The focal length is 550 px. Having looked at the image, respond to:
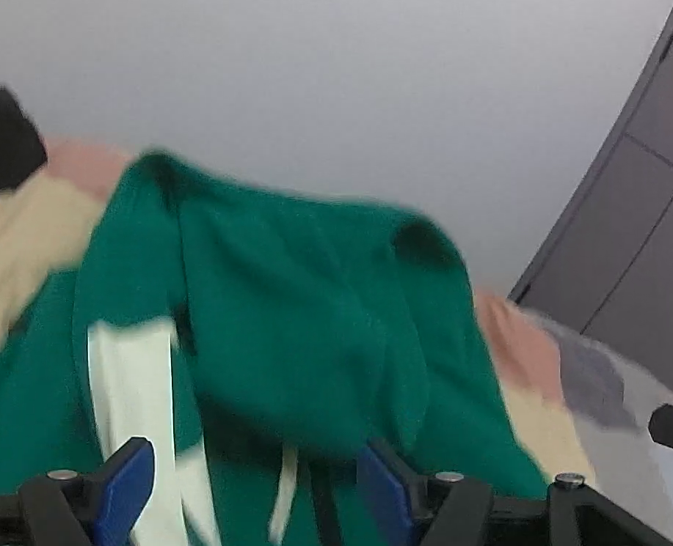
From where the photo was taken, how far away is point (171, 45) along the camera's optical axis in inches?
59.13

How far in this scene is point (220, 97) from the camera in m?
1.601

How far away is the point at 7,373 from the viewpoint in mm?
300

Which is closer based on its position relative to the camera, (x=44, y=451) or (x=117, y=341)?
(x=44, y=451)

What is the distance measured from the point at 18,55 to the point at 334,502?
169.7 centimetres

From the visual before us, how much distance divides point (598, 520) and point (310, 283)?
1.115 ft

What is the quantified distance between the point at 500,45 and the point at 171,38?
1.008 meters

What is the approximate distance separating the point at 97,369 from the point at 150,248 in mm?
140

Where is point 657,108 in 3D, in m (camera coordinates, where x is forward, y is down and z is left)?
(1.571, -0.570, -1.099)

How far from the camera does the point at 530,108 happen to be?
1.697m

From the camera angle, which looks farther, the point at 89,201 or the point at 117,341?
the point at 89,201

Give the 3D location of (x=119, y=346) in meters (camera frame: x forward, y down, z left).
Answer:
(0.320, 0.044, 0.134)

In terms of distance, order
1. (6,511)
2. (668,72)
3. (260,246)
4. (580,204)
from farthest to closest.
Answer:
(580,204)
(668,72)
(260,246)
(6,511)

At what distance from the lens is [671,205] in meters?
1.446

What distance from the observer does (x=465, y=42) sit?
1.576 m

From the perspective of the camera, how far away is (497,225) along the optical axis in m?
1.906

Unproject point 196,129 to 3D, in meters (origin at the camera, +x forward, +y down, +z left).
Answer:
(1.642, -0.456, 0.426)

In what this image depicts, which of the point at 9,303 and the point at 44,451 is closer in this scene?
the point at 44,451

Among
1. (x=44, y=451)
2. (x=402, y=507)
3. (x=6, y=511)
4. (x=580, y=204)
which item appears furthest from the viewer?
(x=580, y=204)

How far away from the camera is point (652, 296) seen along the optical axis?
4.720 ft

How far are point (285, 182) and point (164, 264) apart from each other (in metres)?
1.386

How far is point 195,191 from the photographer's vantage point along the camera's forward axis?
52.1 centimetres

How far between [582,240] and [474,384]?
1506mm
